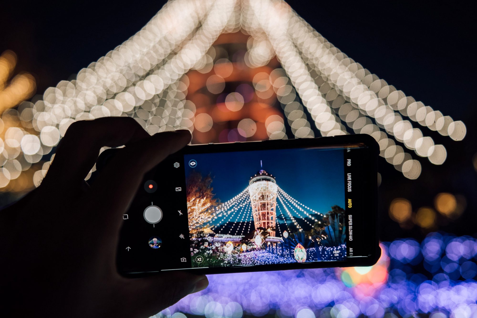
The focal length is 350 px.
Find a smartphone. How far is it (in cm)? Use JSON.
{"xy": [255, 208], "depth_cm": 21.4}
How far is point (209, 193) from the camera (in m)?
0.217
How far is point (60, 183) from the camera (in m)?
0.164
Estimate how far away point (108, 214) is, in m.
0.157
